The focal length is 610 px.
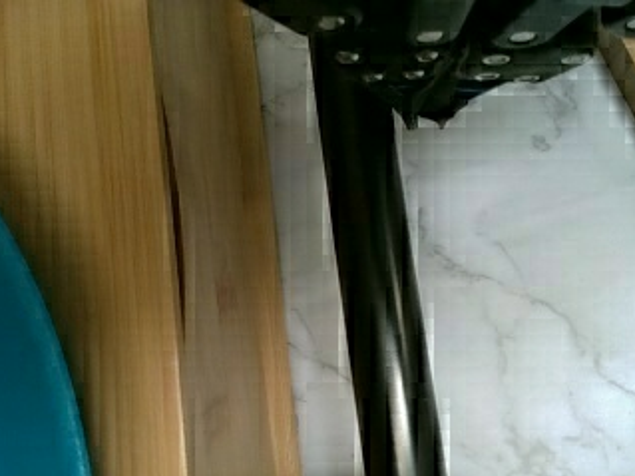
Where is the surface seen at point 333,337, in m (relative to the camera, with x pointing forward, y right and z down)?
(0.235, 0.006, 0.038)

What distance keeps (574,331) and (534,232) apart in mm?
37

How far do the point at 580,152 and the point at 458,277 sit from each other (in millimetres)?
61

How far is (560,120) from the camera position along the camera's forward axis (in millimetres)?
225

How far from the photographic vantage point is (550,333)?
222 mm

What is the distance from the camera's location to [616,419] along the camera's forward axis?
21.9cm

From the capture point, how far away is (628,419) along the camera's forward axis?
0.218m

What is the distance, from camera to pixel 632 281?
218mm

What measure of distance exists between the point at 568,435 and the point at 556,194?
8.5cm

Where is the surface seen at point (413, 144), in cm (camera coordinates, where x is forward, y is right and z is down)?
(23.2, 3.6, -3.5)

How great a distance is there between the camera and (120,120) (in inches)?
5.31

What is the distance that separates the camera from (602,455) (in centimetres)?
22.0

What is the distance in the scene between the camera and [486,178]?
0.227 metres

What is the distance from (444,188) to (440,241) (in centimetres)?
2.0

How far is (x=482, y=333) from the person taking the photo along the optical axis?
225 mm

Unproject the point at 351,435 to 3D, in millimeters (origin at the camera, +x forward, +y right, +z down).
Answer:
(232, 13, 74)

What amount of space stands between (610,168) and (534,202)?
2.8 cm

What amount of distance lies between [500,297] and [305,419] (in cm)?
8.5
